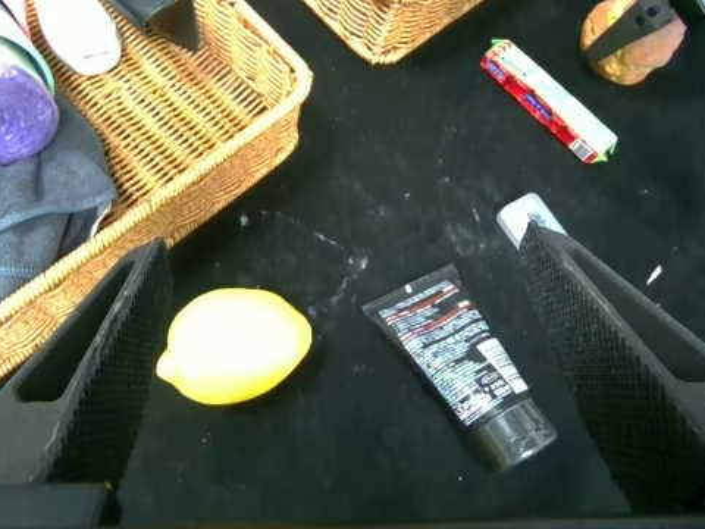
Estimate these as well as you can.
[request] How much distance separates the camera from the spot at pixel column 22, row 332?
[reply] 9.7 inches
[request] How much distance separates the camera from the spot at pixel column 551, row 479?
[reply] 12.6 inches
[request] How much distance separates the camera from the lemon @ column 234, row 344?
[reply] 9.9 inches
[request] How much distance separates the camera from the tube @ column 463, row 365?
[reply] 11.8 inches
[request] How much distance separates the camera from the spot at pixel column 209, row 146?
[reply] 13.4 inches
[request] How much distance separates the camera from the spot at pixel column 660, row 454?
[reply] 3.2 inches
